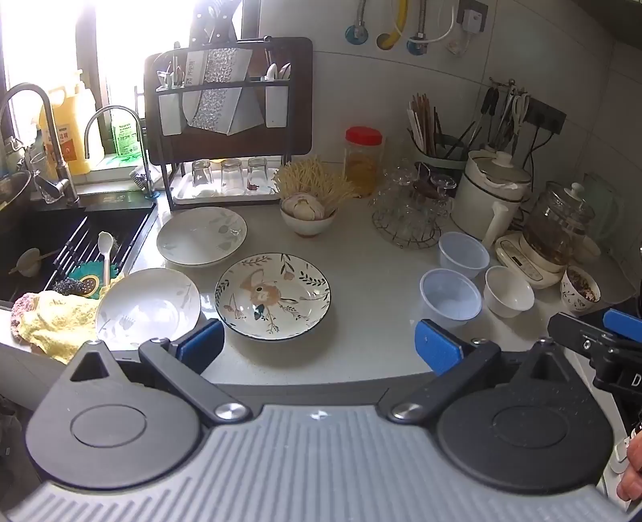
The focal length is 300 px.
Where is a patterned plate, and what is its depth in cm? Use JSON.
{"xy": [273, 295], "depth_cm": 48.8}
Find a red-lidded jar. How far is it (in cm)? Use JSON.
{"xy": [363, 160], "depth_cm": 71.6}
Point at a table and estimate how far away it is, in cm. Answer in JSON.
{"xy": [369, 280], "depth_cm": 54.6}
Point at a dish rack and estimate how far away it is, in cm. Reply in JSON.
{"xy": [227, 85], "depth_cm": 50.0}
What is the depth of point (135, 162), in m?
0.749
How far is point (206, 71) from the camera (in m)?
0.476
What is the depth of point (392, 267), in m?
0.580
